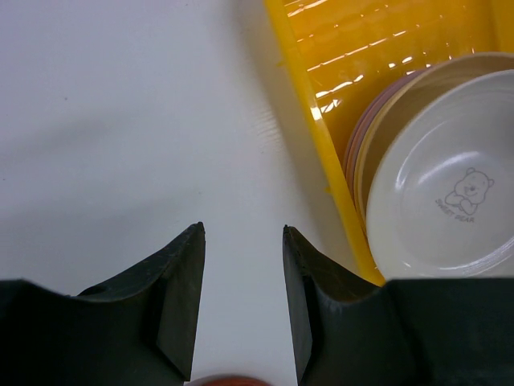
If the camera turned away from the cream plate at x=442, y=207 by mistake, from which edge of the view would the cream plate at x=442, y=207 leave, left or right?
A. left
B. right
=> B. right
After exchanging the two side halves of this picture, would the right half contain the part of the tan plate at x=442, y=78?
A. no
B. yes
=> A. no
